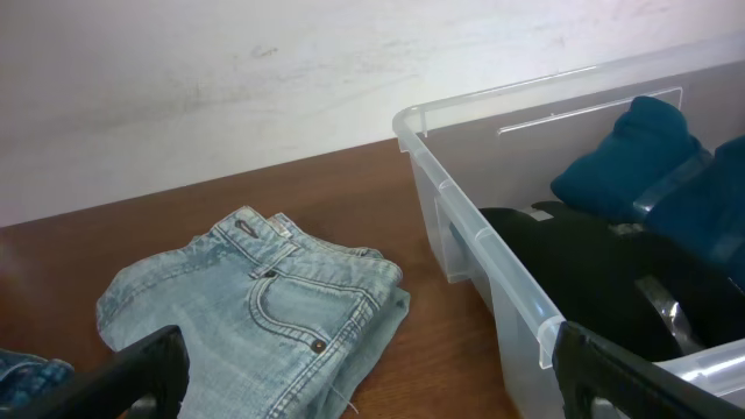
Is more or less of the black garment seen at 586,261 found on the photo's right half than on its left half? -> More.
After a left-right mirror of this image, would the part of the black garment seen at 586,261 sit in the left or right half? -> Left.
